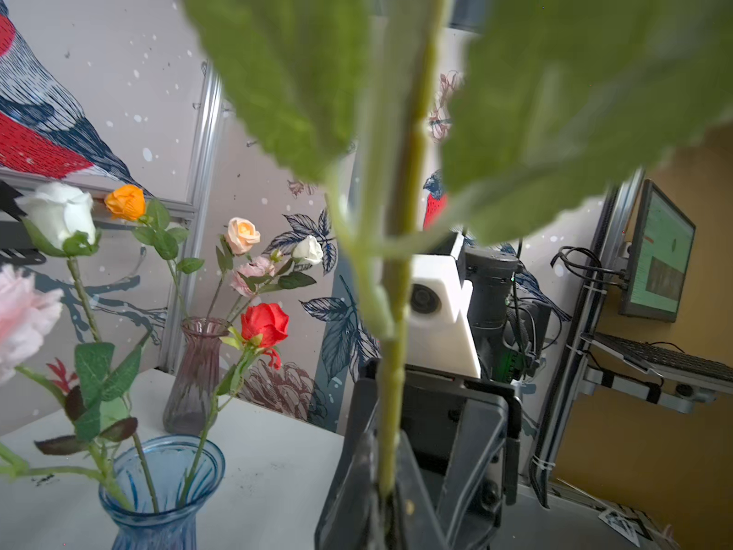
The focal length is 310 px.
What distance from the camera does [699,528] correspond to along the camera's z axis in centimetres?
74.3

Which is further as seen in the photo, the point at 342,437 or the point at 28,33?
the point at 342,437

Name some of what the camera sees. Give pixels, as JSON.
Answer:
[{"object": "clear blue glass vase", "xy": [163, 481]}]

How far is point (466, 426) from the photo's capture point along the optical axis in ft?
0.502

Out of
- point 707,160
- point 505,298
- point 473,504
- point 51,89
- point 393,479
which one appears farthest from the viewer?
point 707,160

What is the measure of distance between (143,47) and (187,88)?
0.399 feet

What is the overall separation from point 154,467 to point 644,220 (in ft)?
2.582

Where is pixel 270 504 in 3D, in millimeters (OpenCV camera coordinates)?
(-166, 375, 558)

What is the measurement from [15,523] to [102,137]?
59.5 cm

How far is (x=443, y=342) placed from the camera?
179 millimetres

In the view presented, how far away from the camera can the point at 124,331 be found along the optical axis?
783 mm

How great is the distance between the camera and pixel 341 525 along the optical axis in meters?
0.062

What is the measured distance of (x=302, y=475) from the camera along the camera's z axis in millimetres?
635

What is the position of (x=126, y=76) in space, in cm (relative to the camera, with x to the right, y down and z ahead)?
(-48.2, -37.4, 63.8)

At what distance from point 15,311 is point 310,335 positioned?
0.674 metres

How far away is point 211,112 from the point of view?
2.703 feet

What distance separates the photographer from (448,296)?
0.486ft

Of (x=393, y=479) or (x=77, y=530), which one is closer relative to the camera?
(x=393, y=479)
